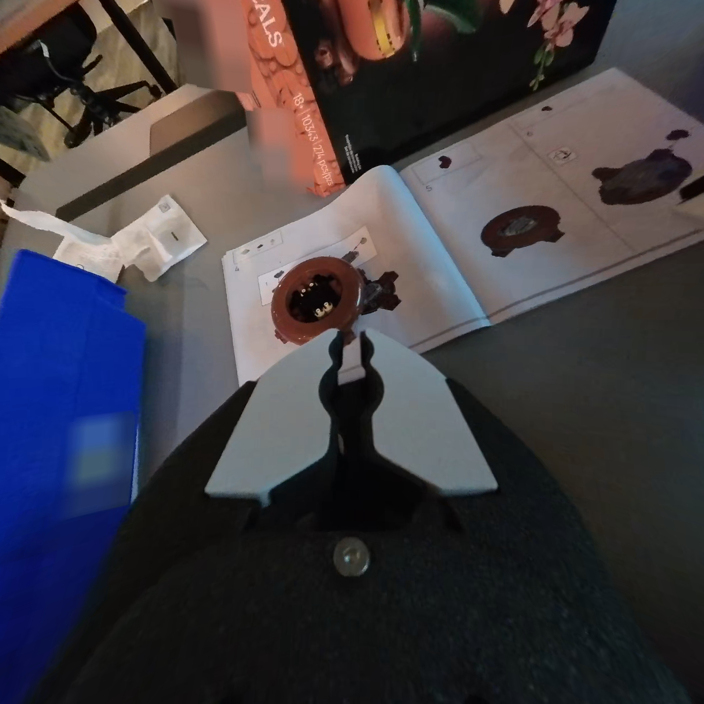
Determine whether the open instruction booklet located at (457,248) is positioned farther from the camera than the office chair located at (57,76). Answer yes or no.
no
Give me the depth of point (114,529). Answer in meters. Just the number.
0.202
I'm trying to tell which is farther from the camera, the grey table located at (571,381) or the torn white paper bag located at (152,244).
torn white paper bag
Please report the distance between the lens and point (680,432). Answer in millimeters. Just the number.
156
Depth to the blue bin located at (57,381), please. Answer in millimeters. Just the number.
195
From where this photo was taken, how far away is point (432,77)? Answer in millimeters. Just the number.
230
